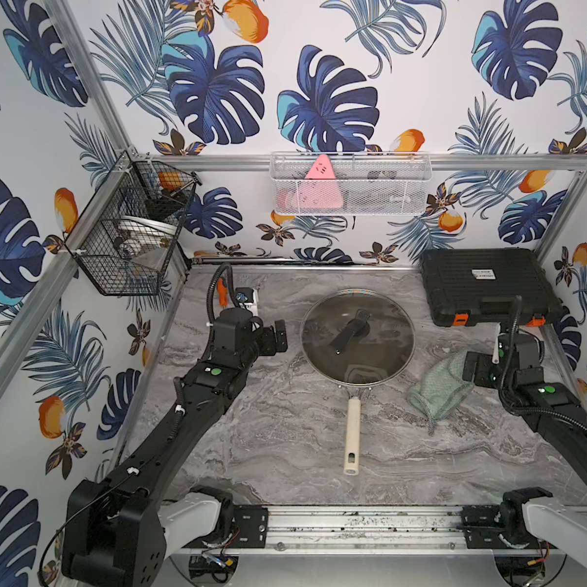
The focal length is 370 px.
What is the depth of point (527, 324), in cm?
106.1
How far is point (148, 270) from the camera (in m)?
0.746
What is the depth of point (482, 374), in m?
0.769
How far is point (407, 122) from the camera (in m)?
0.886
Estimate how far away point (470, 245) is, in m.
1.213
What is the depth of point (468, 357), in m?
0.786
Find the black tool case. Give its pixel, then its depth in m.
(495, 286), 1.114 m
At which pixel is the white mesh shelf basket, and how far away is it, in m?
(364, 183), 1.032 m
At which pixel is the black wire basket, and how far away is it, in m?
(134, 219), 0.805 m
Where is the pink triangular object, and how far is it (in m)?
(320, 184), 0.942 m
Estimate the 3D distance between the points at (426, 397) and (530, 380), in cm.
32.5
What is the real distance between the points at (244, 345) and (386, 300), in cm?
50.8
